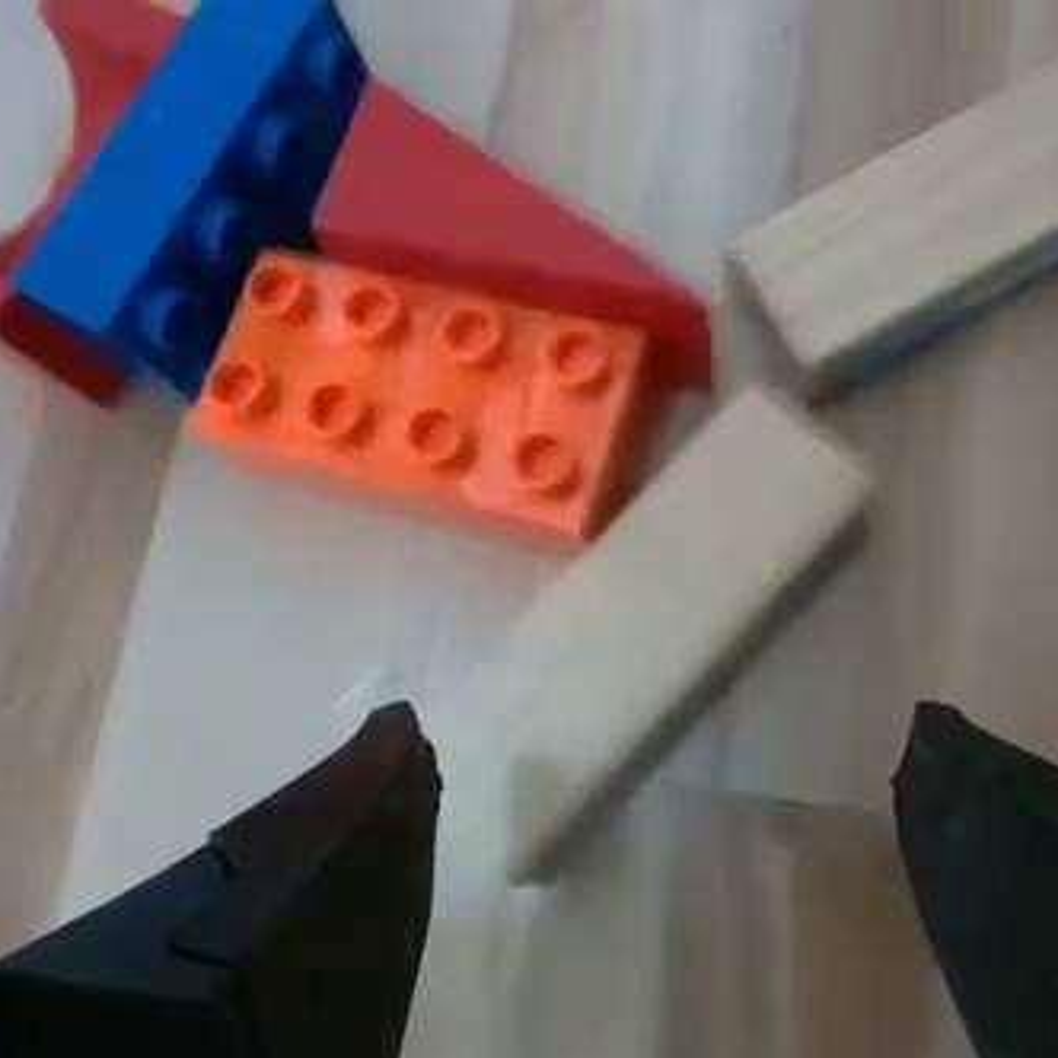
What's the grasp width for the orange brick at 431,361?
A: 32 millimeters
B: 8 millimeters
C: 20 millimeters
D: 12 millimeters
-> A
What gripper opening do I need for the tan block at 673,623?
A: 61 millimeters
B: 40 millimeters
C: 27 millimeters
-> C
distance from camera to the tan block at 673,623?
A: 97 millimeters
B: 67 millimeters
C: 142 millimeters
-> C
